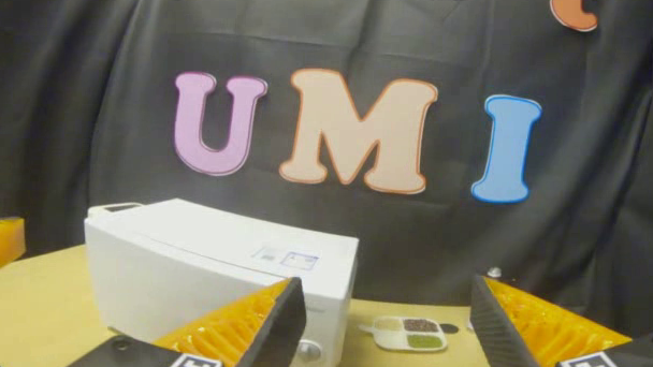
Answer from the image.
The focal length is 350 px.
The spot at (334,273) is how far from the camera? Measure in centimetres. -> Around 49.8 cm.
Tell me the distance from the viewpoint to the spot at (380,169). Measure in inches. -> 32.5 in from the camera.
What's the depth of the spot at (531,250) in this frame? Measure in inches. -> Roughly 30.8 in.
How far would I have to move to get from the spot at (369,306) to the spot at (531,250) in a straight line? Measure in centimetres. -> Close to 45.3 cm.
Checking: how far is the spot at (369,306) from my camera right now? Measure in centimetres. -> Estimated at 82.5 cm.
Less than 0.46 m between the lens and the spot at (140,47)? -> no
